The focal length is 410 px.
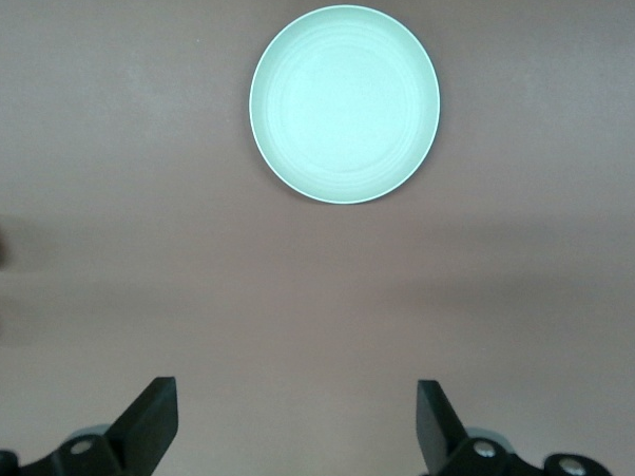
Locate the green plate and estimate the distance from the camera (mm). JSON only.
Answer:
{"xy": [344, 105], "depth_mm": 502}

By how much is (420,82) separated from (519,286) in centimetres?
30.2

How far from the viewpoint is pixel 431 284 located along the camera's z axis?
0.554 m

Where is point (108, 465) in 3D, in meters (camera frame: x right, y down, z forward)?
(-0.052, 0.057, 0.101)

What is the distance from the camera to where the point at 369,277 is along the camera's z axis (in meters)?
0.555

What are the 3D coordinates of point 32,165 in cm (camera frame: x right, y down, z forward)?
(-37.4, -9.5, 54.0)

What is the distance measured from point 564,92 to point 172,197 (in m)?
0.513

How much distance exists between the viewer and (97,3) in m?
0.491

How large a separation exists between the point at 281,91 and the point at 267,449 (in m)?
0.522

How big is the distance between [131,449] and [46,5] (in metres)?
0.574

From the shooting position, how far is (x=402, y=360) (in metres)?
0.582

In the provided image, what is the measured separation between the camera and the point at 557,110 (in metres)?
0.496

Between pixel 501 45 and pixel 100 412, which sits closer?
pixel 501 45

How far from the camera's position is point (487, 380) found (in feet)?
1.916

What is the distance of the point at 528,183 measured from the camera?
0.517m

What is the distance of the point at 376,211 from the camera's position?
0.534 metres

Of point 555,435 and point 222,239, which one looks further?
point 555,435

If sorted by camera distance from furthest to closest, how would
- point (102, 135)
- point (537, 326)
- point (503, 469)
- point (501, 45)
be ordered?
1. point (537, 326)
2. point (102, 135)
3. point (501, 45)
4. point (503, 469)
